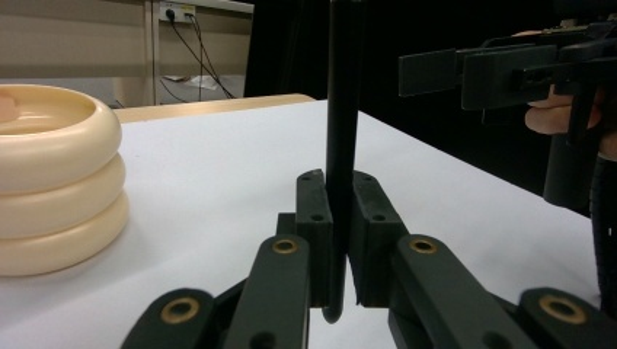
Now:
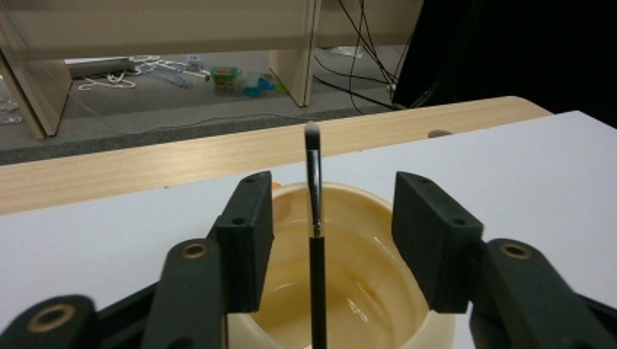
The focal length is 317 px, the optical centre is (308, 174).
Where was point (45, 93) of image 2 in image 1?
out of view
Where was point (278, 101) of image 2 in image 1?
hidden
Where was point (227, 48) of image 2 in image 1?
[53, 75]
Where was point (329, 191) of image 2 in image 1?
[44, 93]
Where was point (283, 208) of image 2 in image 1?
[5, 107]
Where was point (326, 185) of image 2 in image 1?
[41, 89]
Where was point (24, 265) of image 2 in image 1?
out of view
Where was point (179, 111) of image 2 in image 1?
out of view
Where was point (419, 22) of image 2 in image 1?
[250, 52]
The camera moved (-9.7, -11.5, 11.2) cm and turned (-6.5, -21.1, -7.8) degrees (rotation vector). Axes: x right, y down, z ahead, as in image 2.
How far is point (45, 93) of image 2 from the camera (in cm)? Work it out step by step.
In image 1: out of view, so can't triangulate
Depth by eye ≈ 130.7 cm
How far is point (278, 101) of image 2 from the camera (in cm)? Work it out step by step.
In image 1: hidden, so can't triangulate
Depth by eye ≈ 178.7 cm
